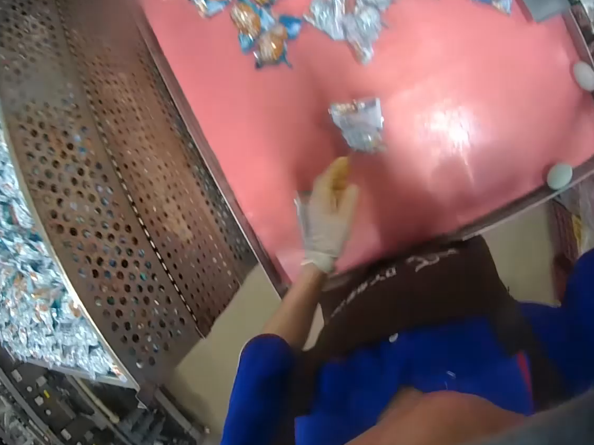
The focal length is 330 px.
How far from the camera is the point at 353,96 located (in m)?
0.555

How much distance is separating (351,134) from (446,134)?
0.181 m

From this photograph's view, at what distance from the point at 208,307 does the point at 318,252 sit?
22.8cm

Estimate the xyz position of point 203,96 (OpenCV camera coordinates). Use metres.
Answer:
(-0.192, -0.259, 0.615)

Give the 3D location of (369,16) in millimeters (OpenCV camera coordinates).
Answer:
(131, -344, 461)

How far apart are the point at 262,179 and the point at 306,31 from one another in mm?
310

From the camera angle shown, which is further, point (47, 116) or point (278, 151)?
point (278, 151)

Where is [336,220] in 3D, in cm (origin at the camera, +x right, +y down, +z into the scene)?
(5.7, -0.2, 46.5)

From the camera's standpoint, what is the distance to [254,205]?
2.255ft

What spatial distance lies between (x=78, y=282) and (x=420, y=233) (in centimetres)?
59.9

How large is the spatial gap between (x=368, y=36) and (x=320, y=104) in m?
0.157

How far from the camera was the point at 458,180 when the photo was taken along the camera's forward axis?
55.4 centimetres

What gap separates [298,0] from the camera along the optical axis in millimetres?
560

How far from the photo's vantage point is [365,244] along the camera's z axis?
65.6 centimetres

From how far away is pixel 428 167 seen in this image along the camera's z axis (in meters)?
0.563

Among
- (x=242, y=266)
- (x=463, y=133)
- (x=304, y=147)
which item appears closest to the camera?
(x=463, y=133)

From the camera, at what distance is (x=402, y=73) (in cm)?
51.5

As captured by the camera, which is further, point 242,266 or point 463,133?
point 242,266

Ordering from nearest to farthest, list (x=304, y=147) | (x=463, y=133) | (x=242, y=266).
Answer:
(x=463, y=133) < (x=304, y=147) < (x=242, y=266)

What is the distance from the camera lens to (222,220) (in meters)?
0.675

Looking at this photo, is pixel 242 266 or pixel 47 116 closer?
pixel 47 116

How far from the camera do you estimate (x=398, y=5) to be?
0.464m

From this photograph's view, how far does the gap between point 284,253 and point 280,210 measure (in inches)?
3.76
